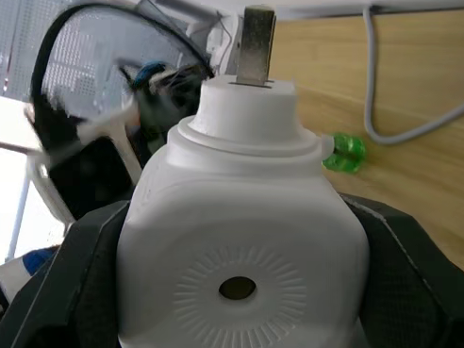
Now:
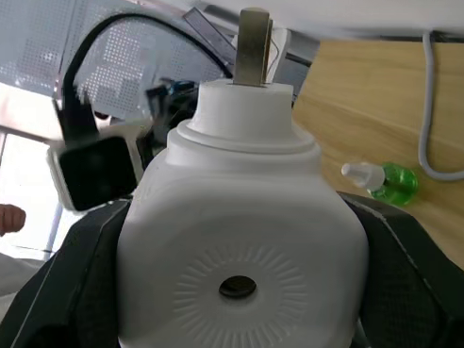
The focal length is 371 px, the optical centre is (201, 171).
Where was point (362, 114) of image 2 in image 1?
[312, 90]
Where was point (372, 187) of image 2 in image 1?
[324, 157]
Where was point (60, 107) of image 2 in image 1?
moved
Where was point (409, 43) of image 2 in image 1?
[351, 18]
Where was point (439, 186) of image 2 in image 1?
[385, 149]
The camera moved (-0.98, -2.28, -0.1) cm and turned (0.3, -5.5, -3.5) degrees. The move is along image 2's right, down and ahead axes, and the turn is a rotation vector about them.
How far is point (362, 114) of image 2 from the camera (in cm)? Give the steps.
In image 1: (312, 90)
Lens distortion: small
Corrected for the turn = (312, 90) rotated by (-0.3, 5.5, 3.5) degrees = (357, 98)
Shift in y = 98 - 114 = -16 px
Pixels from centre = 98 - 171 = -73 px
Depth = (focal length * move down - pixels from centre * move ahead) / shift = (371 * (-2.28) - (-73) * (-0.1)) / (-16) = (-845.88 - 7.3) / (-16) = -853.18 / (-16) = 53.3 cm
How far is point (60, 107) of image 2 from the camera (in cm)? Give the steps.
In image 1: it moved, so can't triangulate
Estimated depth ≈ 20.5 cm
